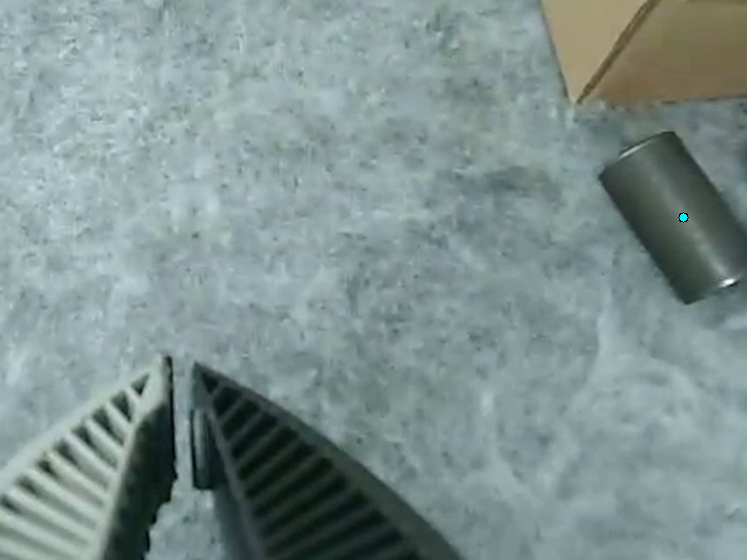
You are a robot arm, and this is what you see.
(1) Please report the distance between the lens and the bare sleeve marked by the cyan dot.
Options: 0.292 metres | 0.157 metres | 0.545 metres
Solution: 0.157 metres
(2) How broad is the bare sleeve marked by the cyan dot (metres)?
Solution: 0.017 metres
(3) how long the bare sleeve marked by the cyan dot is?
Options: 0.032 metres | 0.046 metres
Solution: 0.032 metres
